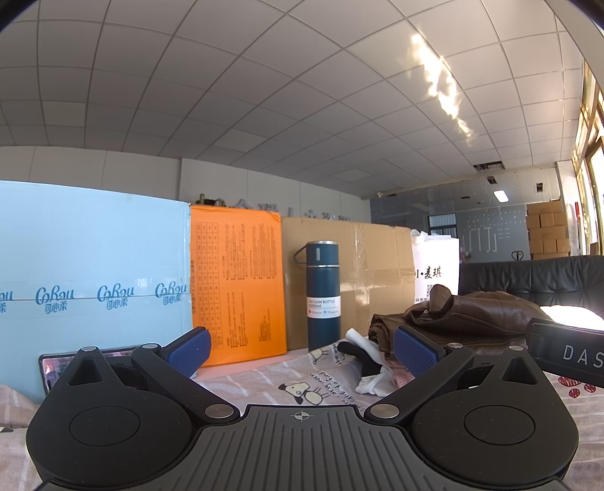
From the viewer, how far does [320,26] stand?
152.8 centimetres

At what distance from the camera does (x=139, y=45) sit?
56.29 inches

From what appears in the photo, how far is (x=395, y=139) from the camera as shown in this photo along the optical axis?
136.50 inches

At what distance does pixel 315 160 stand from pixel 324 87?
1.938 m

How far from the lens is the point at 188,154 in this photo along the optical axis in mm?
3730

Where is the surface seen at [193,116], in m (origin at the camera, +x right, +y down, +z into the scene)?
(-1.222, -1.609, 2.711)

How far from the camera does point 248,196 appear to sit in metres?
4.518

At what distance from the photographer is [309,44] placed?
173.4 centimetres

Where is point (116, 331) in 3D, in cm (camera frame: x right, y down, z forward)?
(-23.6, 9.1, 29.3)

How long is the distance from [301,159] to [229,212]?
13.195ft

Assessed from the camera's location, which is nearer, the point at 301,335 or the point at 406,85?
the point at 301,335

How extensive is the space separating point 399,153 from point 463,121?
1295 mm

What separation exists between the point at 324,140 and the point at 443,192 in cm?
319.4

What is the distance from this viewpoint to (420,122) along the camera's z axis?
292.4cm

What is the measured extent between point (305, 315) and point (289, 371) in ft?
0.577

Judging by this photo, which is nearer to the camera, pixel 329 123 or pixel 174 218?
pixel 174 218

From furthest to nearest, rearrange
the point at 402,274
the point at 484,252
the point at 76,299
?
1. the point at 484,252
2. the point at 402,274
3. the point at 76,299

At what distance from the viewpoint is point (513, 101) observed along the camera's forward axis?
2039mm

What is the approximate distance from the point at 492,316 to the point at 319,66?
248.4 cm

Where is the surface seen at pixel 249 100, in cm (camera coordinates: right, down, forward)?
(-55.0, -163.7, 254.9)

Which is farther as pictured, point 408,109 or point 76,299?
point 408,109

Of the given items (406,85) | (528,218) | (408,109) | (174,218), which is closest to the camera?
(174,218)

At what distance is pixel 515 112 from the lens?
2237mm
